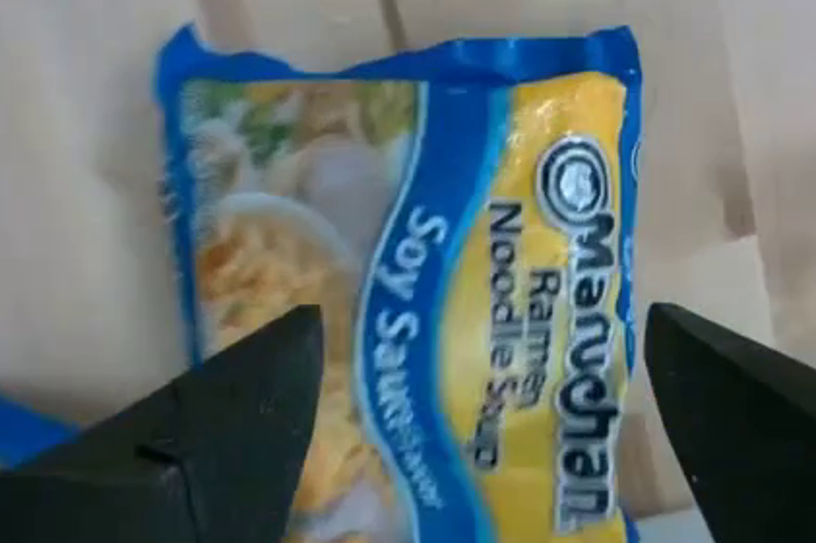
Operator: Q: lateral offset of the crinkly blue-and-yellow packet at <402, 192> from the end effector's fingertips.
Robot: left: 1.9 cm
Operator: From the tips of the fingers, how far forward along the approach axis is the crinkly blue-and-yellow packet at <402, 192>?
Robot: approximately 4.1 cm
